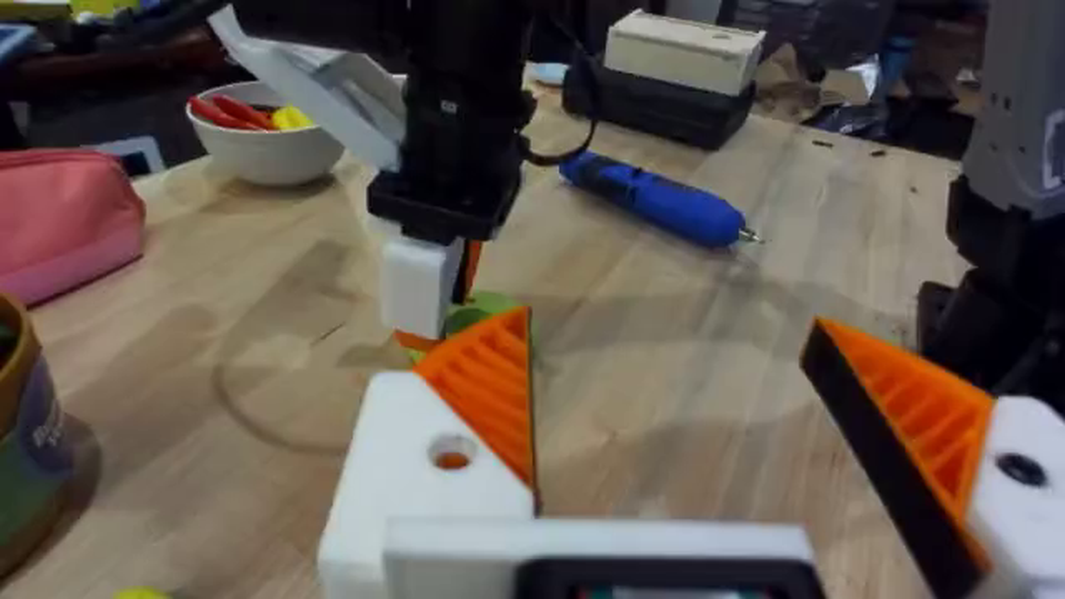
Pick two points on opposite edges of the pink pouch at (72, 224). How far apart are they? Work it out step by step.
Real size ≈ 10.6 cm
Edges: (72, 150), (72, 288)
Size in pixels = 288 - 150 = 138 px
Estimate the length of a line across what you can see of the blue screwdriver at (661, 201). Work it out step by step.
Real size ≈ 4.3 cm
Edges: (653, 222), (670, 180)
Size in pixels = √((670 - 653)² + (222 - 180)²) = 45 px
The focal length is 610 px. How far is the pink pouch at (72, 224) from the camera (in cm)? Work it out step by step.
Distance = focal length · real size / size in pixels = 610 · 10.6 / 138 = 46.9 cm
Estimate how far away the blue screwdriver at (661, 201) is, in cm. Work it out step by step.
Distance = focal length · real size / size in pixels = 610 · 4.3 / 45 = 58.3 cm
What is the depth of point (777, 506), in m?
0.346
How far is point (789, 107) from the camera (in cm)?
105.4
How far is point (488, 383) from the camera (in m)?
0.164
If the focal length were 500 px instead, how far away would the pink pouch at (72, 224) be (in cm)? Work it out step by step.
Distance = focal length · real size / size in pixels = 500 · 10.6 / 138 = 38.4 cm
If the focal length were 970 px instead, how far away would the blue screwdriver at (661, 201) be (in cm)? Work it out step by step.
Distance = focal length · real size / size in pixels = 970 · 4.3 / 45 = 92.7 cm
